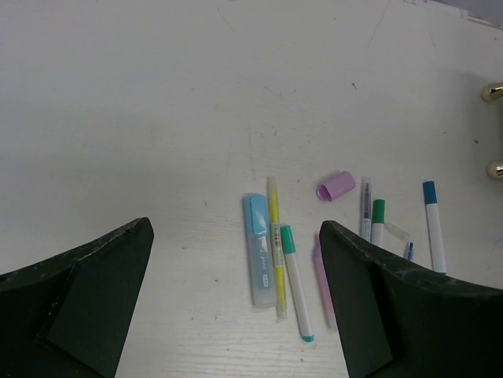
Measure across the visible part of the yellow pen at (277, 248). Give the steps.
Actual size ≈ 15.4 cm
Edges: (271, 177), (283, 318)
Size in pixels = √((283 − 271)² + (318 − 177)²) = 142 px
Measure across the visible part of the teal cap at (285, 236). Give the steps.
Actual size ≈ 2.9 cm
Edges: (284, 226), (289, 252)
Size in pixels = √((289 − 284)² + (252 − 226)²) = 26 px
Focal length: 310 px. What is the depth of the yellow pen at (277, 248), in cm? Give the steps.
Distance from the camera = focal length × actual size / size in pixels = 310 × 15.4 / 142 = 33.6 cm
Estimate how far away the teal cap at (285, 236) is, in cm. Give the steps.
Distance from the camera = focal length × actual size / size in pixels = 310 × 2.9 / 26 = 34.6 cm
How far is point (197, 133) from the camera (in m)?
0.349
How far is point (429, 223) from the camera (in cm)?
39.5
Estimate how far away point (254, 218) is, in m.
0.329
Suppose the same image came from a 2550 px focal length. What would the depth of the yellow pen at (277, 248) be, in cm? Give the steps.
Distance from the camera = focal length × actual size / size in pixels = 2550 × 15.4 / 142 = 276.5 cm
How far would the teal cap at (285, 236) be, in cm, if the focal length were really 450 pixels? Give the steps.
Distance from the camera = focal length × actual size / size in pixels = 450 × 2.9 / 26 = 50.2 cm
